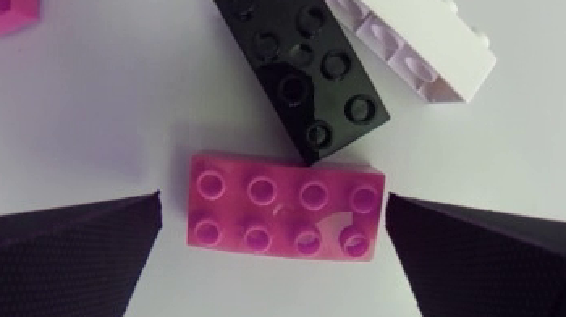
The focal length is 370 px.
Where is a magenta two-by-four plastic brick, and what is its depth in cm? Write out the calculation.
Location: (269, 209)
Endpoints: (190, 200), (379, 217)
Apparent size = sqrt((379 - 190)^2 + (217 - 200)^2) = 190 px
Physical size ≈ 6.1 cm
Depth = focal length * physical size / apparent size = 370 * 6.1 / 190 = 11.9 cm
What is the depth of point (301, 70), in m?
0.115
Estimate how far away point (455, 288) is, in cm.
7.0
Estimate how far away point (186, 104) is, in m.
0.134
